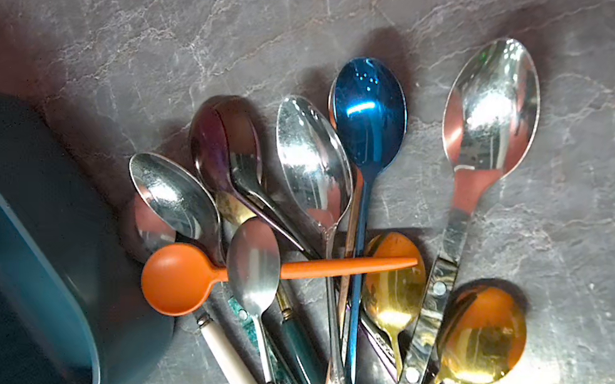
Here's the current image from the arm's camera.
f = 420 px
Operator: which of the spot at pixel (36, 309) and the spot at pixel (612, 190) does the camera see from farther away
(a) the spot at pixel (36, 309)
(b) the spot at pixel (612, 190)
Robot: (a)
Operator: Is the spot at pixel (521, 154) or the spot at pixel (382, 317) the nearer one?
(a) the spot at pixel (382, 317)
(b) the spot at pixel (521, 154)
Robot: (b)
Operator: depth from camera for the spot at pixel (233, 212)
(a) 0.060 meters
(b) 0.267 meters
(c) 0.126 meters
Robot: (b)
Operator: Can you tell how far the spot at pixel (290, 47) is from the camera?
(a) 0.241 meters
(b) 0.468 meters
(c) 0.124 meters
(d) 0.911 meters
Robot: (a)
